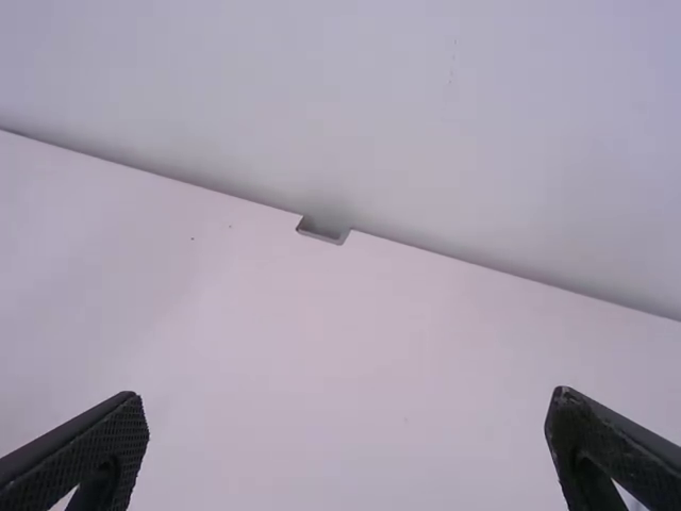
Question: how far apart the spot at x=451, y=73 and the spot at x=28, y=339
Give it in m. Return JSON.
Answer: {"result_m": 0.486}

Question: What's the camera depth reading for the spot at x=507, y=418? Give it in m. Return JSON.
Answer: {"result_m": 0.370}

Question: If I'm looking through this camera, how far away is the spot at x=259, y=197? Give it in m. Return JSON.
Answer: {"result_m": 0.587}

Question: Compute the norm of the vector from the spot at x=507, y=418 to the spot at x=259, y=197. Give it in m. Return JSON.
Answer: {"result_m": 0.412}

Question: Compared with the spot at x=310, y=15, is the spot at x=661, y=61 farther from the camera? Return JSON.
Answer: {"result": false}

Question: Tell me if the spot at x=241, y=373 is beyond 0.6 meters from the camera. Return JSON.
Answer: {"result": false}

